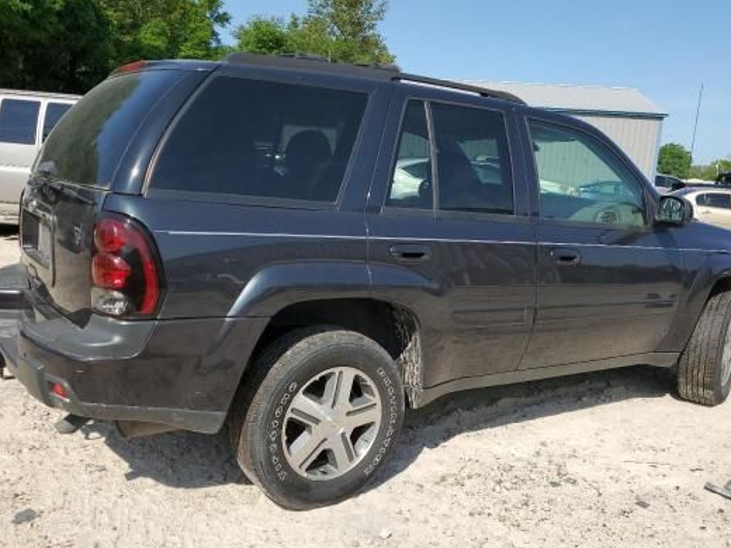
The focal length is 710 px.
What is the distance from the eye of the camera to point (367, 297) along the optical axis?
3077 mm

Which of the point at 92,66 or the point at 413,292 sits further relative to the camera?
the point at 92,66

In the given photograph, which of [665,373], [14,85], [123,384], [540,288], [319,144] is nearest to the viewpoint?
[123,384]

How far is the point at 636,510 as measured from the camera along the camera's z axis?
11.1ft

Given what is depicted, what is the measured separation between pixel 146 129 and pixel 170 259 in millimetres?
528

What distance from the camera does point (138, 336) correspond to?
2.60m

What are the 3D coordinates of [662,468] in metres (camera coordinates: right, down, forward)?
(1.63, 1.07, 3.87)

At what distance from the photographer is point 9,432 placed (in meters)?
3.68

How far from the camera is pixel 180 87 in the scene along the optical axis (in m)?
2.83

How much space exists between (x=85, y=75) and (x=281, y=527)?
2251cm

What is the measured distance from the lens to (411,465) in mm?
3673

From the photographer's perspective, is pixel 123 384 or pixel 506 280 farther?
pixel 506 280

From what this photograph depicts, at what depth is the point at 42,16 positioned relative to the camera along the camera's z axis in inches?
663

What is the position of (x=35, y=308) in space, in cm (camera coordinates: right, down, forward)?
(-143, 15, 309)

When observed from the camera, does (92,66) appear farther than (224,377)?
Yes

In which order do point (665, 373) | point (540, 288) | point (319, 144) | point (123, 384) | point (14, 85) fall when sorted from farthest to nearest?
point (14, 85)
point (665, 373)
point (540, 288)
point (319, 144)
point (123, 384)

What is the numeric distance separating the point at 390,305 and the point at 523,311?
2.59 ft

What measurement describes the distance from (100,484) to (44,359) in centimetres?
85

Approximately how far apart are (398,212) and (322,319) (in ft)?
1.96

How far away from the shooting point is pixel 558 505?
3.37m

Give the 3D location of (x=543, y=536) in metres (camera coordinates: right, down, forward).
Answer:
(0.78, 1.14, 3.08)

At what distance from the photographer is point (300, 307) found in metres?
3.11

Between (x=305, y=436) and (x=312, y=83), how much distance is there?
1.54m
